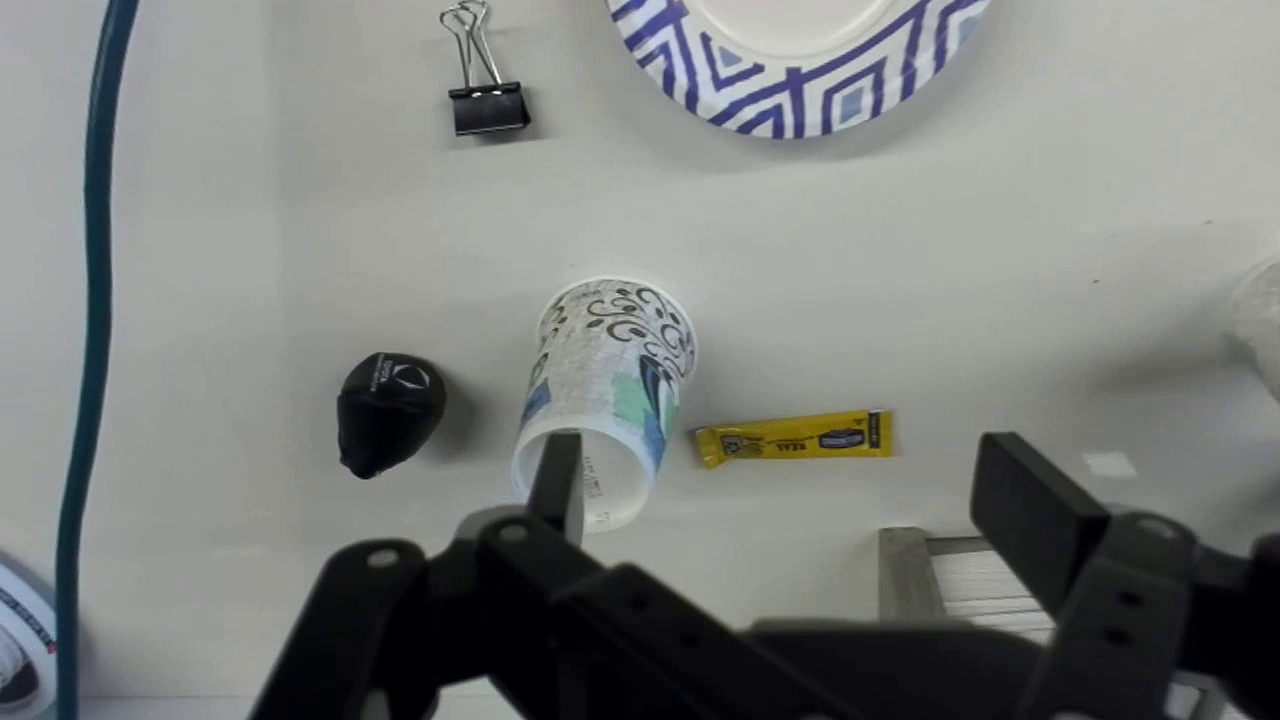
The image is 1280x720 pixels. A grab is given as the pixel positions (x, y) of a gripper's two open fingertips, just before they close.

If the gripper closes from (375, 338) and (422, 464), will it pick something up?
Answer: Yes

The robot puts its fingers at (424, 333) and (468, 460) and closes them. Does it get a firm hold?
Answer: No

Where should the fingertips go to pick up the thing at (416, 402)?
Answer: [[329, 368], [451, 439]]

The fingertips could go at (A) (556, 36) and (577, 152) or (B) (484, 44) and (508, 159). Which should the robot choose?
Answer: B

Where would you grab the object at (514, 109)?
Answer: [[484, 56], [501, 149]]

